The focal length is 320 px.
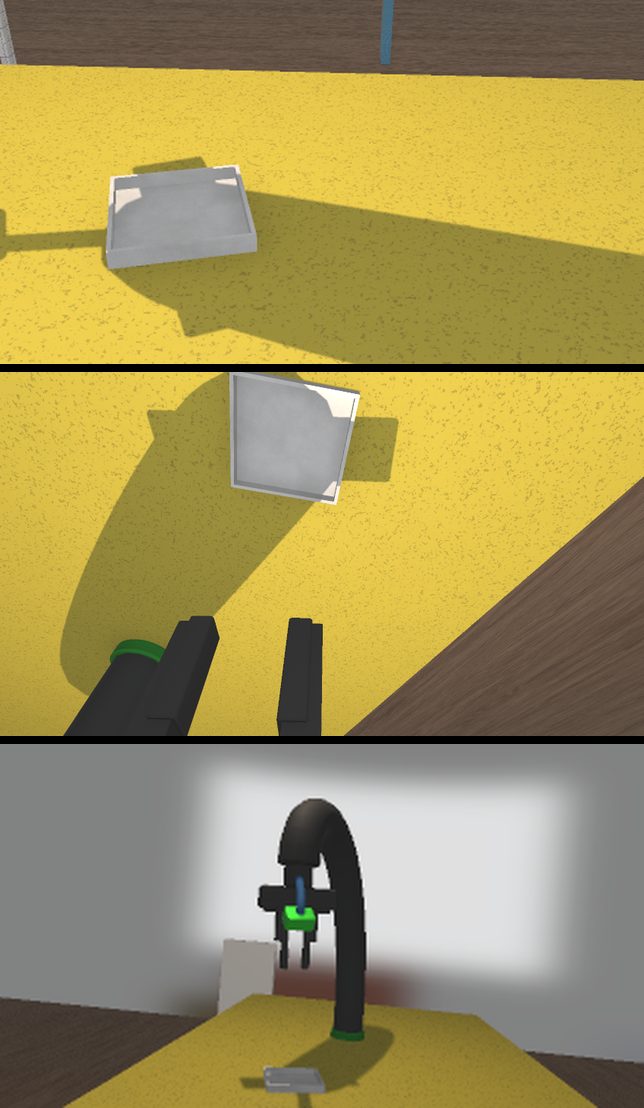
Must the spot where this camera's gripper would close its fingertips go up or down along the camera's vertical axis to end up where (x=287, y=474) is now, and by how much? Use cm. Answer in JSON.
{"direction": "up", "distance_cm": 10.4}

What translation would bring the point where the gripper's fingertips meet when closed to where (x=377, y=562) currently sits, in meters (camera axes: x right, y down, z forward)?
(0.089, -0.019, 0.236)

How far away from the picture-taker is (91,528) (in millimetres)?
349

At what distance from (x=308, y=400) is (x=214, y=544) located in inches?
7.29

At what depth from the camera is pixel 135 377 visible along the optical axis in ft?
0.842

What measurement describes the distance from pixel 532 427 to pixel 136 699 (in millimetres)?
537

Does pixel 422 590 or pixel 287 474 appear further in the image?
pixel 422 590

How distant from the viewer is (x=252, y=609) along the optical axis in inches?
16.32

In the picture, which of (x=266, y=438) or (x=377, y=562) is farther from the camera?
(x=377, y=562)

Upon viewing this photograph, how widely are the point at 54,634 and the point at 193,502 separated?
352mm

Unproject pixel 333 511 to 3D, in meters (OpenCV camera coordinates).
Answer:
(0.011, -0.043, 0.321)

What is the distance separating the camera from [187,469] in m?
0.302

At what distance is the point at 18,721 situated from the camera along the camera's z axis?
2.161 ft

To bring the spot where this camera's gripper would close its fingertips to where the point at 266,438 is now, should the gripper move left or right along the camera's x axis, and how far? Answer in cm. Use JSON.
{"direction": "left", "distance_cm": 2.2}

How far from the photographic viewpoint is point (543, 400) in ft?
0.824

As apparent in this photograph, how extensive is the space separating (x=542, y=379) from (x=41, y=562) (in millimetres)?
550

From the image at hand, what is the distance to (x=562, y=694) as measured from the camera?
79.86 inches

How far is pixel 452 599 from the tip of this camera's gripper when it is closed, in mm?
325

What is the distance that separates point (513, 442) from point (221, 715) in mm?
625

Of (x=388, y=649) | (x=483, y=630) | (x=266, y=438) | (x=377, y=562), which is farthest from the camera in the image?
(x=483, y=630)

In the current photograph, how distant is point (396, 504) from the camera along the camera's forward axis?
12.32 inches

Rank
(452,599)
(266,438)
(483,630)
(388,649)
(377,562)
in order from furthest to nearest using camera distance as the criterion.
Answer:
(483,630) → (388,649) → (452,599) → (377,562) → (266,438)

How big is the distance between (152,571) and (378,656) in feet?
1.077

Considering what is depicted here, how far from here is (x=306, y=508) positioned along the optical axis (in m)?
0.320

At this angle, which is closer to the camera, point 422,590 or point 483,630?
point 422,590

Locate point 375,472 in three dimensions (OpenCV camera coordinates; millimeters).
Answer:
(50, -77, 293)

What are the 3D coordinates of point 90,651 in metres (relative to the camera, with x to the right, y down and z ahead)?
(-0.361, 0.152, 0.492)
